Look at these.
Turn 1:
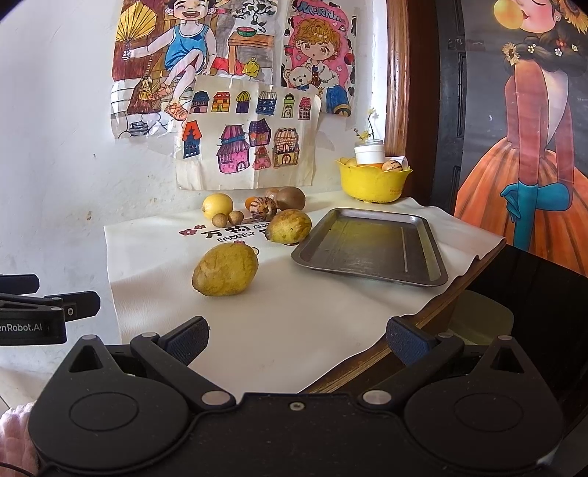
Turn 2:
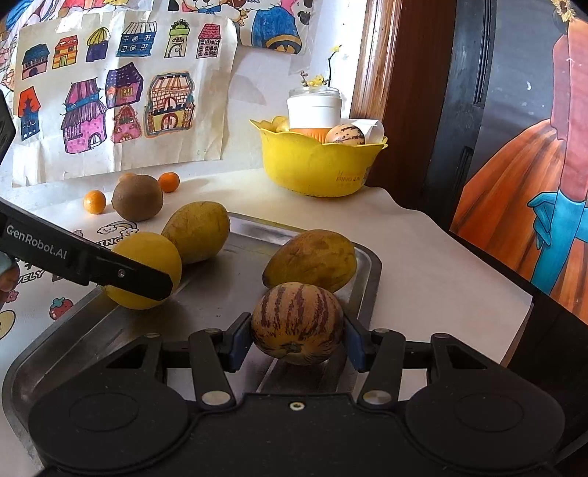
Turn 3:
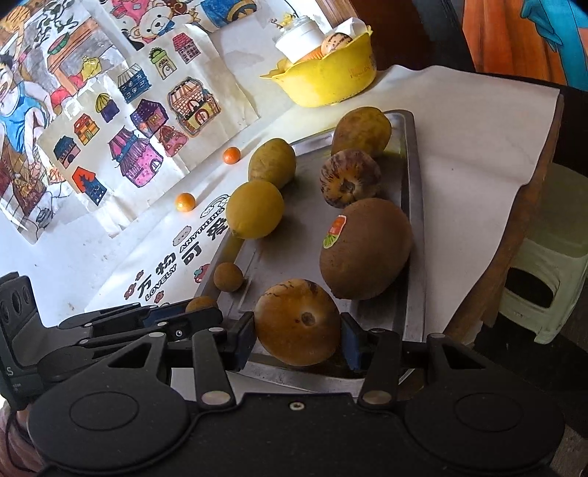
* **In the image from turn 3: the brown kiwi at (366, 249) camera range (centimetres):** 14.3
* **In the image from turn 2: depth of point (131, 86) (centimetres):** 29.8
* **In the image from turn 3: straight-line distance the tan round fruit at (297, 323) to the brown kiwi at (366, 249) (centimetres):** 5.3
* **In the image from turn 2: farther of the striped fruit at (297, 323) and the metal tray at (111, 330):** metal tray
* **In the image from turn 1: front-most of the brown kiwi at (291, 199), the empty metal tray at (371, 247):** empty metal tray
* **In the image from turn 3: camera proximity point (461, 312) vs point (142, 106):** point (461, 312)
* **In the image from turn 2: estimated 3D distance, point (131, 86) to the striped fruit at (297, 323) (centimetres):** 41.2
